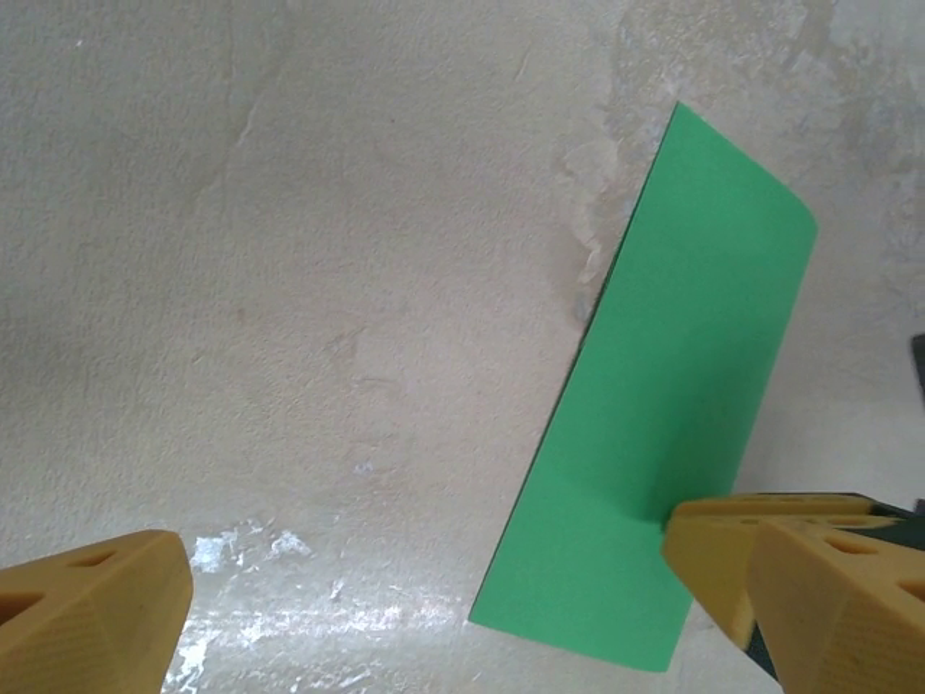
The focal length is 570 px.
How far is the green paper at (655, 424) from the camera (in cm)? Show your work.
Actual size ≈ 20.4 cm
Opposite edges: (565, 647), (760, 168)
Size in pixels = √((760 - 565)² + (647 - 168)²) = 517 px
Distance = focal length · actual size / size in pixels = 570 · 20.4 / 517 = 22.5 cm
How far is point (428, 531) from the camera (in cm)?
17.2
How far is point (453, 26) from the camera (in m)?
0.160
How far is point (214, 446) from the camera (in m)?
0.141
